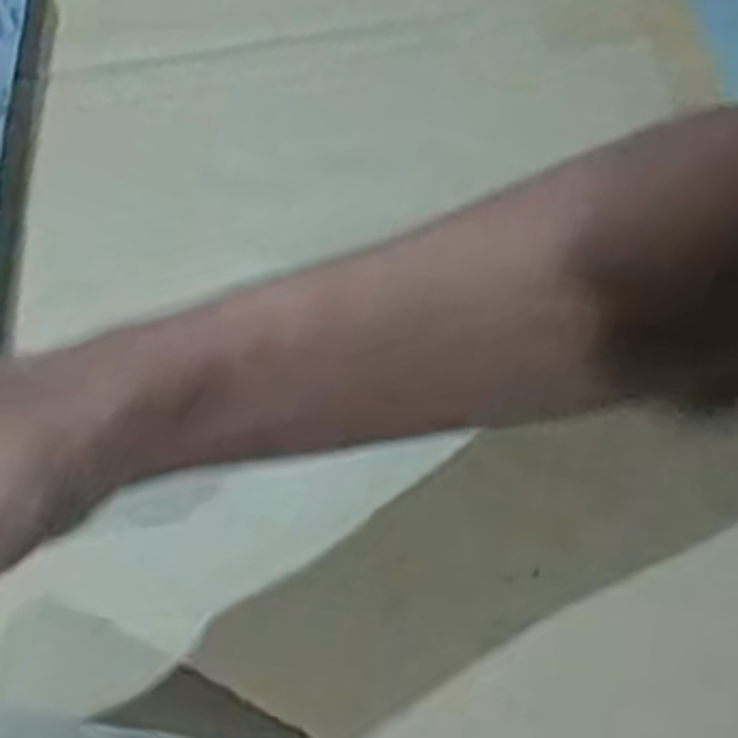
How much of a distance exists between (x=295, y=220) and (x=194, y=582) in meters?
0.152

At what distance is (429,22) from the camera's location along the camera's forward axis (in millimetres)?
542

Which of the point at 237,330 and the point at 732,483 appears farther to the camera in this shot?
the point at 732,483

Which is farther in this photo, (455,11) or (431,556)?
(455,11)

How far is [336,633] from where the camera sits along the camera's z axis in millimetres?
426

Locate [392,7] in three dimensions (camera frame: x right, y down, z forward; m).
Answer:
(0.010, -0.159, 0.546)

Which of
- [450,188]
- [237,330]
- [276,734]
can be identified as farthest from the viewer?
[450,188]

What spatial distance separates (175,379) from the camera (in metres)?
0.333

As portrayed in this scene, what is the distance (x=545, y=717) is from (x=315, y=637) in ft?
0.251

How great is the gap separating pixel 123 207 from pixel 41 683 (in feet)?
0.617

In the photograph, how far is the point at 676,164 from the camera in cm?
37.4

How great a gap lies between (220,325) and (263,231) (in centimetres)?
18.6

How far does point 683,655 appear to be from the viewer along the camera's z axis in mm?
416

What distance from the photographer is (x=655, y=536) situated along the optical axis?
0.430 m

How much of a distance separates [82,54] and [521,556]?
29.3cm

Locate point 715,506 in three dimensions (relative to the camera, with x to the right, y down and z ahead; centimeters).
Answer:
(11.7, 4.6, 43.0)

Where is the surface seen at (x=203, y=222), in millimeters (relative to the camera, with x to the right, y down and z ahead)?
(-67, -60, 522)

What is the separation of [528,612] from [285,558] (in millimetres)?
82

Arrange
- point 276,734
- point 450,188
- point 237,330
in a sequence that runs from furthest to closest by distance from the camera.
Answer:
1. point 450,188
2. point 276,734
3. point 237,330

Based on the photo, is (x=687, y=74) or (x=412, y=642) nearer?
(x=412, y=642)

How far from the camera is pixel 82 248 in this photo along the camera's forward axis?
1.717 feet

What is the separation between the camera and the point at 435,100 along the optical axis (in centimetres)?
52.3

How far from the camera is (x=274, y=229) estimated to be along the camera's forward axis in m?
0.520
